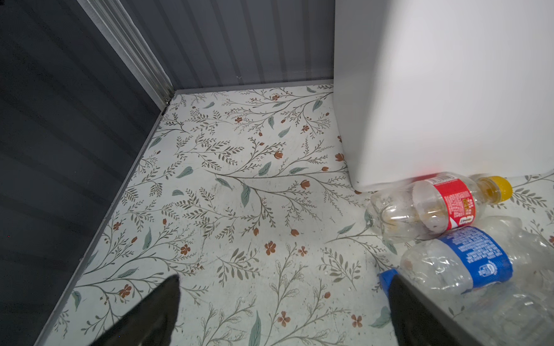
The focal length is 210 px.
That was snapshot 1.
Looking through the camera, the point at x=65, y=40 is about 360 millimetres away.
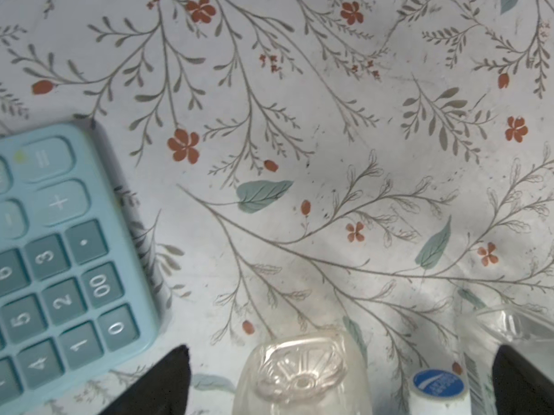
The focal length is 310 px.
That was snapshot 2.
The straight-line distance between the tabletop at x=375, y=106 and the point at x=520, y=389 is 151 millimetres.
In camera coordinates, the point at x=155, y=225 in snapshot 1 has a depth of 347 millimetres.
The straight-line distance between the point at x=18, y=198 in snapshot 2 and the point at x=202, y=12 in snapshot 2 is 130 millimetres.
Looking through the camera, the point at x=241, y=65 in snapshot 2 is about 187 millimetres away.
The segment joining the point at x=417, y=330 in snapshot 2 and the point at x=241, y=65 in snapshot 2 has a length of 184 millimetres.
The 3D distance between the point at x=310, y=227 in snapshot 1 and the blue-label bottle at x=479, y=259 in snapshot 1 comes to 181 millimetres.
